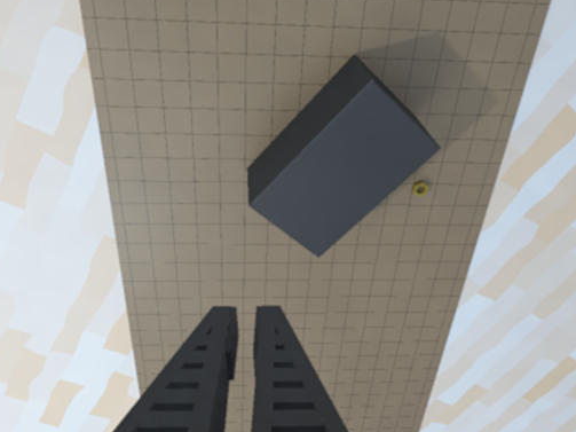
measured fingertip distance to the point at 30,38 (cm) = 26.6
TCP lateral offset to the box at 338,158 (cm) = right by 3.9
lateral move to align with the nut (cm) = right by 10.4
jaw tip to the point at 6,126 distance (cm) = 28.3
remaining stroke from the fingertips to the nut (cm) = 24.4
